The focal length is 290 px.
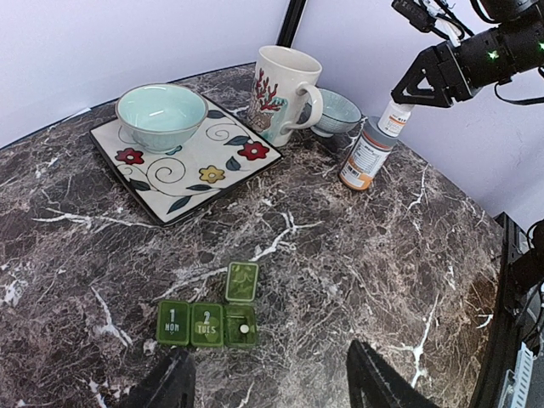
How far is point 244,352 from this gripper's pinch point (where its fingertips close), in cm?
17.6

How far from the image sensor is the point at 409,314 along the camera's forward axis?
0.313m

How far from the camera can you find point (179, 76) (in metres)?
0.560

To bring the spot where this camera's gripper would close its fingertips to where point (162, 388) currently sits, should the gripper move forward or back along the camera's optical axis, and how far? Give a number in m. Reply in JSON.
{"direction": "back", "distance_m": 0.028}

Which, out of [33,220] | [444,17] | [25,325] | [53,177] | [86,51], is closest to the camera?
[25,325]

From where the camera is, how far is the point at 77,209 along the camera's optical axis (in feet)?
0.965

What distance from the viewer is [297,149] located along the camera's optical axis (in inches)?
18.40

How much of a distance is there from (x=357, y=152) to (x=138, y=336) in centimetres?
35.4

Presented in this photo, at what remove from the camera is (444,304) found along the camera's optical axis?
33.2cm

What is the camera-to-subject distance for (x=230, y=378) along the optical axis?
0.228 meters

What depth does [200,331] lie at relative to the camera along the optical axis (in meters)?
0.228

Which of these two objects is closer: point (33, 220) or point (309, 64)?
point (33, 220)

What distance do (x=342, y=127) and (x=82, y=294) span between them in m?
0.438

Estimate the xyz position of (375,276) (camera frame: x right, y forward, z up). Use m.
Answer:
(0.138, 0.339, -0.089)

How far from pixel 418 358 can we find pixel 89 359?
13.56 inches

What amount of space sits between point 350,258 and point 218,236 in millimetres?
163

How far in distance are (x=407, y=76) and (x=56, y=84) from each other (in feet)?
1.665

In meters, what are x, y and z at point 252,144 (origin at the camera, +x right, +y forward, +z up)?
(-0.019, 0.423, 0.088)

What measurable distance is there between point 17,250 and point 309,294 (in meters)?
0.331

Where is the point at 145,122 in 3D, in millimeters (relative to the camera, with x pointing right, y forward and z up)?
(-158, 356, 109)

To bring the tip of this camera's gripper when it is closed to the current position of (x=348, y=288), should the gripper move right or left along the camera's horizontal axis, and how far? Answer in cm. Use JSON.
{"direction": "right", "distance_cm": 9.4}

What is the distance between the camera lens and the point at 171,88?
0.376 m

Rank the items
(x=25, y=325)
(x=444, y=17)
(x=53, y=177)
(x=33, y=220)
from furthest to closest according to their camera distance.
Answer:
(x=53, y=177)
(x=33, y=220)
(x=444, y=17)
(x=25, y=325)

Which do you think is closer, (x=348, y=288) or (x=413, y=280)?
(x=348, y=288)

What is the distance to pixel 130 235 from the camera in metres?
0.295

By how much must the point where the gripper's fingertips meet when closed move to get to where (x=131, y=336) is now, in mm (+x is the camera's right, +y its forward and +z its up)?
(-124, 136, -65)

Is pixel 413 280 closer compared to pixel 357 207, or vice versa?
pixel 413 280
